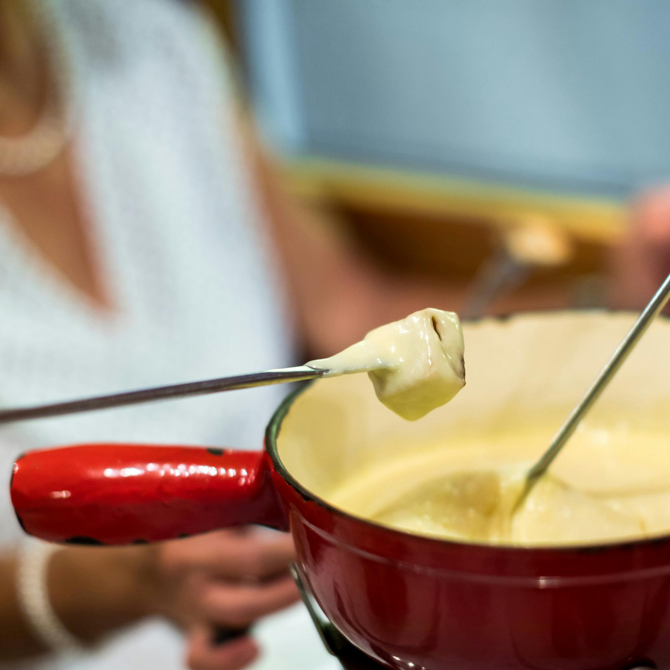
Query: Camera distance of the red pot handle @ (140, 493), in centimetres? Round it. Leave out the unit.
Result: 47
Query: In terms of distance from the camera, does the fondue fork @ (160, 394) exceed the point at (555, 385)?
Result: no
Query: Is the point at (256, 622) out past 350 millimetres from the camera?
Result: yes
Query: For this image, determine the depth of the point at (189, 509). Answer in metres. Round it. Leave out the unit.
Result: 0.48
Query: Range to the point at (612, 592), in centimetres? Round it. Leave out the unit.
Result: 40
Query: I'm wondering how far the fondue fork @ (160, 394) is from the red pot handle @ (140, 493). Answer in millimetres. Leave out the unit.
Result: 41
